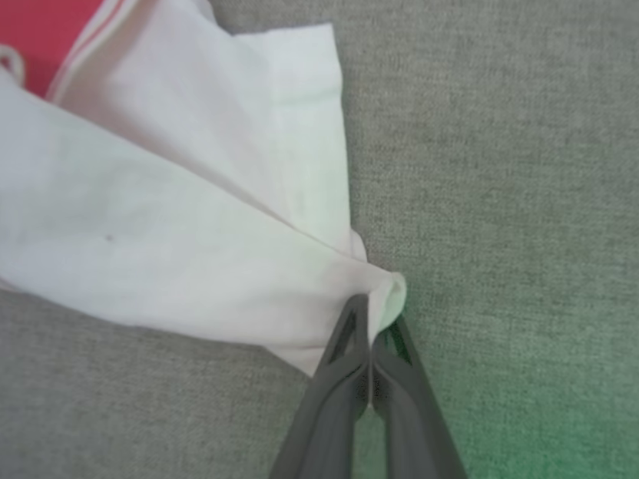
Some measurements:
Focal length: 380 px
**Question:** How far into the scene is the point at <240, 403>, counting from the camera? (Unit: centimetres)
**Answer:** 10.1 centimetres

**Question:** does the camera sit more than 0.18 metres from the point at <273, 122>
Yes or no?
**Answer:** no

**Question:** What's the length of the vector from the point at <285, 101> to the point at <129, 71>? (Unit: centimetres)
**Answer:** 4.4 centimetres

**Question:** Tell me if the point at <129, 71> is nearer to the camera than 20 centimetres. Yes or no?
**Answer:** yes

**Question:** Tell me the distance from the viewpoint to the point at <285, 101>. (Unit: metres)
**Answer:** 0.101 metres

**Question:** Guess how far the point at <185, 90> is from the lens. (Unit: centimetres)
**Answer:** 10.6 centimetres

